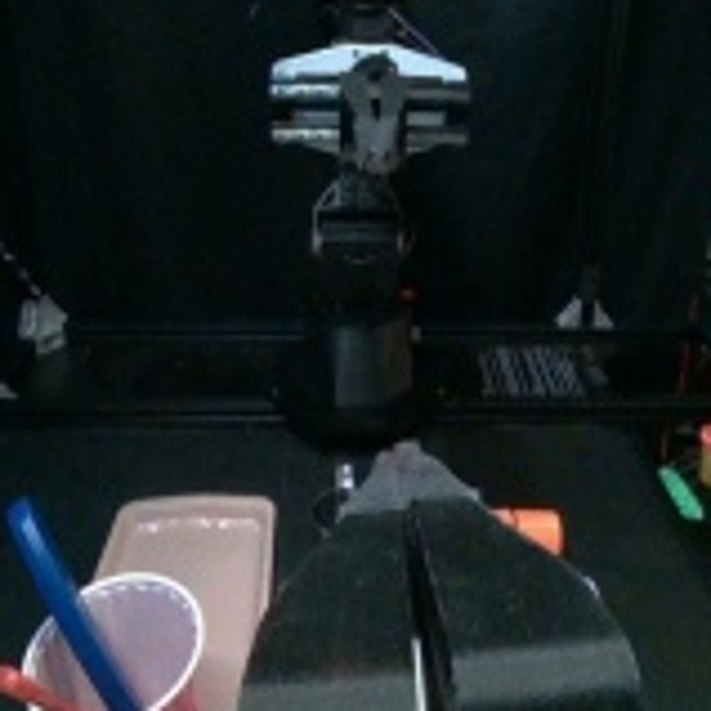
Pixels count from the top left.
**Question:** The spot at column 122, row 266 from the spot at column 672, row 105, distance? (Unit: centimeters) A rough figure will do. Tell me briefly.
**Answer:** Looks like 73 centimetres.

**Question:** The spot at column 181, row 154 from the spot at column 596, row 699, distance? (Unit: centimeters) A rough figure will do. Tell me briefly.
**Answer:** Looks like 90 centimetres.

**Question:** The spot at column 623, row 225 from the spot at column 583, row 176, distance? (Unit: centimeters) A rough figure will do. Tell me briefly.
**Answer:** Looks like 8 centimetres.

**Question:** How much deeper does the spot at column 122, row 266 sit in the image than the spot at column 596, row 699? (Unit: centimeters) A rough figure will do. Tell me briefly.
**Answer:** Close to 88 centimetres.

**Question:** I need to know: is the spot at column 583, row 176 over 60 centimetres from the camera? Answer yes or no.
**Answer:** yes

